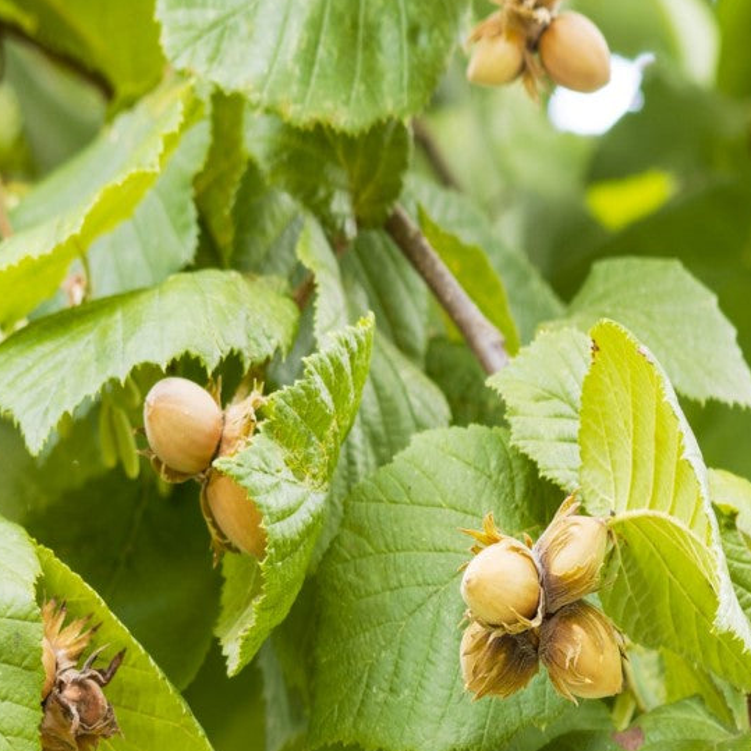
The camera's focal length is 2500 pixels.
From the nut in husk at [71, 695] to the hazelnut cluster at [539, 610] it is 90 mm.
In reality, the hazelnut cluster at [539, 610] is 35 mm wide.
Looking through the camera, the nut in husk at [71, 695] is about 470 mm away.
